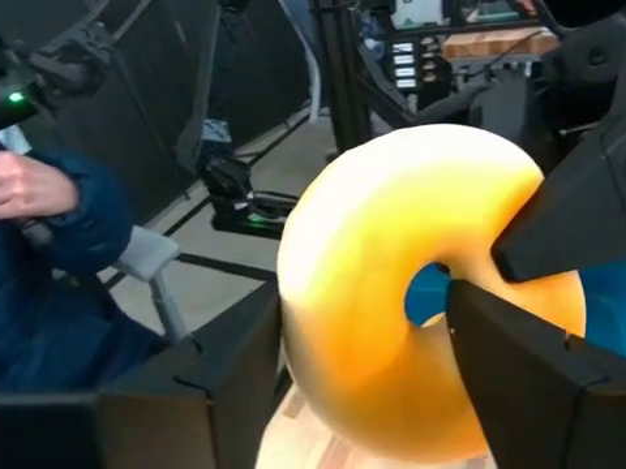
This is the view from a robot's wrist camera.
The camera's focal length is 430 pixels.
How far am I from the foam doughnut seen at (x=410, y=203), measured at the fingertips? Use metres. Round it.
0.03 m

